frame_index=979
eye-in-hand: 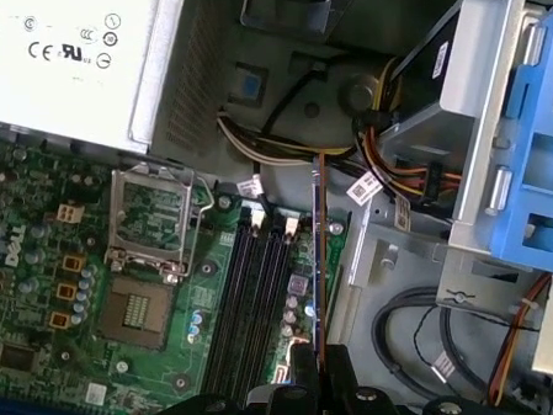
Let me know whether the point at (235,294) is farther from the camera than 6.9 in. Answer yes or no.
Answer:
yes
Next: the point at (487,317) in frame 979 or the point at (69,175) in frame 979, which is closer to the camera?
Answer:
the point at (487,317) in frame 979
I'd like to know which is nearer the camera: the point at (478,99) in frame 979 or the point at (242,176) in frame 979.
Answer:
the point at (478,99) in frame 979
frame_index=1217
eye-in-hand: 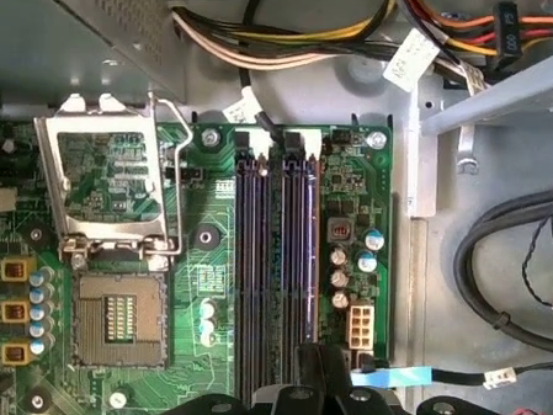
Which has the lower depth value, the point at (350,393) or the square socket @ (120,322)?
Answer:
the point at (350,393)
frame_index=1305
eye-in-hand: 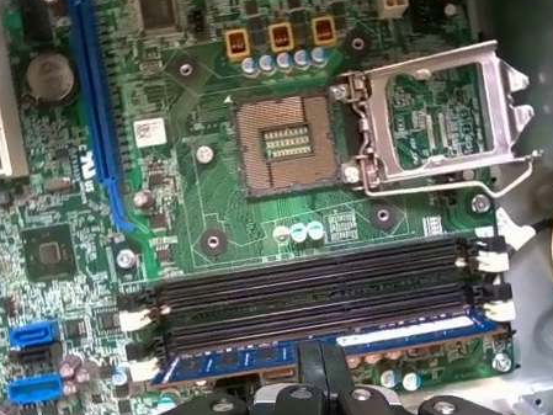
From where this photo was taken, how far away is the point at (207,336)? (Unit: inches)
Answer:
~8.3 in
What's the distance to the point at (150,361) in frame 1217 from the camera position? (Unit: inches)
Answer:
~8.5 in
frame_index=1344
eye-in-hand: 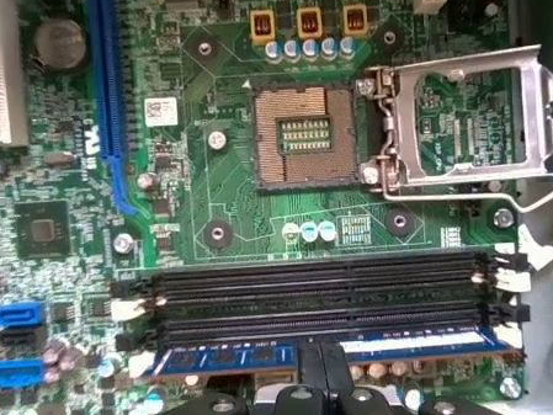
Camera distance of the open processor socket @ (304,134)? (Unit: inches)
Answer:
~7.8 in
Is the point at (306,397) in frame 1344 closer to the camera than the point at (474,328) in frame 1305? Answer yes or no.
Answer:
yes
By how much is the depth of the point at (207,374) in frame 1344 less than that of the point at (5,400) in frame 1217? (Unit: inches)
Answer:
1.5 in
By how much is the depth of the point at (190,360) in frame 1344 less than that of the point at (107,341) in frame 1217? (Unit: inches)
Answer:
1.1 in
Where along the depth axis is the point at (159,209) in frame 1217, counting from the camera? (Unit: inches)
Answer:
~8.4 in
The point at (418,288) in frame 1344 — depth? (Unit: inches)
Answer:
~7.8 in
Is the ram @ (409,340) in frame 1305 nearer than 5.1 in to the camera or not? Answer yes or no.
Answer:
no
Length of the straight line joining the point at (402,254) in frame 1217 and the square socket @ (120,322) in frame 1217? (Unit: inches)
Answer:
~5.1 in
